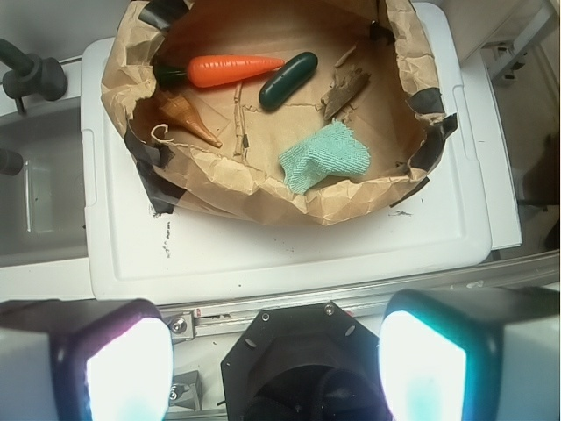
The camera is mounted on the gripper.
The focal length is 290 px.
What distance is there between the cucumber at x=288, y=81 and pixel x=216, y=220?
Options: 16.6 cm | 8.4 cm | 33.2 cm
16.6 cm
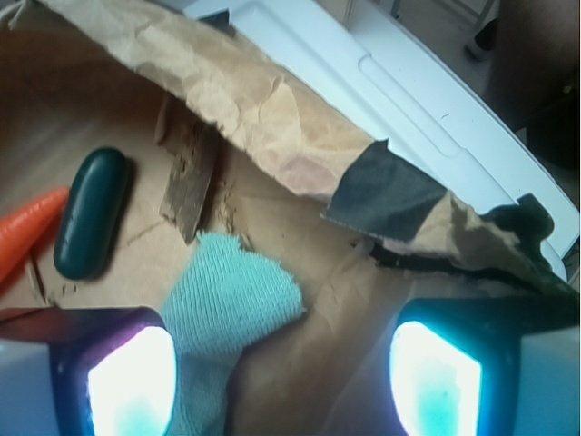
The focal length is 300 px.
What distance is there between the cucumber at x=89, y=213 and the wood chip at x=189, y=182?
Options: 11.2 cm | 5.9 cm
5.9 cm
